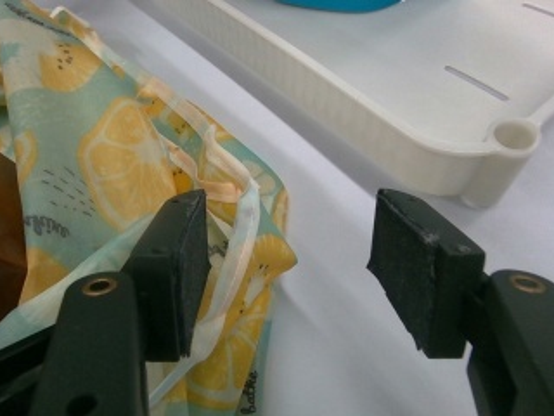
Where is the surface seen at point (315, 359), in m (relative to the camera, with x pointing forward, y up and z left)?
(0.140, -0.057, -0.014)

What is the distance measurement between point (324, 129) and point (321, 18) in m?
0.09

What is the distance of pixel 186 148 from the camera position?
0.17 m

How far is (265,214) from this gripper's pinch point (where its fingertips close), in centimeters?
1.5

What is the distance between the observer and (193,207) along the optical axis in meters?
0.09

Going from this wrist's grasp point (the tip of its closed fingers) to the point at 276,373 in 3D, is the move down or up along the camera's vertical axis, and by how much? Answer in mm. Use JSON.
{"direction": "down", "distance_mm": 55}

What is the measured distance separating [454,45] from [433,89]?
3.4 cm

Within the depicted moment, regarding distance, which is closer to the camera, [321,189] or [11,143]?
[321,189]

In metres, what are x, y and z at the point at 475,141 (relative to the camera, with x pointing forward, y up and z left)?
(0.171, 0.030, -0.090)

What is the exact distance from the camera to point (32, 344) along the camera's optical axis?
2.39 inches

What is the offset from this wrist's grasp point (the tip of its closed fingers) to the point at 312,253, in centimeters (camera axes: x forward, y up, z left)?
(4.9, -1.3, -0.9)

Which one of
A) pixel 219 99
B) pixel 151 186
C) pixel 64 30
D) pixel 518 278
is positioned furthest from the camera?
pixel 219 99

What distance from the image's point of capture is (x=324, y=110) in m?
0.18

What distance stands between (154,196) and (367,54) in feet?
0.51

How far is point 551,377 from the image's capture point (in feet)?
0.15

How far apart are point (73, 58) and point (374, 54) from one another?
0.15 meters

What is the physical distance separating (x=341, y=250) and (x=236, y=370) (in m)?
0.07

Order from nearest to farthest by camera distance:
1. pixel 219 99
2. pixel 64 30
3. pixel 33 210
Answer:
pixel 33 210
pixel 64 30
pixel 219 99

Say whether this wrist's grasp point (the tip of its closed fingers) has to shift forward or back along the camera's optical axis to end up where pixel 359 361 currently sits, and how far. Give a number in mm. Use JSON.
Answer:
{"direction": "forward", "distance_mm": 25}

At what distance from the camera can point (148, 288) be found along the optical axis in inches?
2.67

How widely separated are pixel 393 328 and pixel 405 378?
0.02 m

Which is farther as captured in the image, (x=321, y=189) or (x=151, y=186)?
(x=321, y=189)

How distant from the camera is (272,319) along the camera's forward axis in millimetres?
150

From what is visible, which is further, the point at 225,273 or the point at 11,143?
the point at 11,143

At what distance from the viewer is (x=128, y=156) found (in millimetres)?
118

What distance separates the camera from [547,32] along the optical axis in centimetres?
19.6

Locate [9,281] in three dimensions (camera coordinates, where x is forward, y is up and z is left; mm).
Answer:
(83, -17, 60)
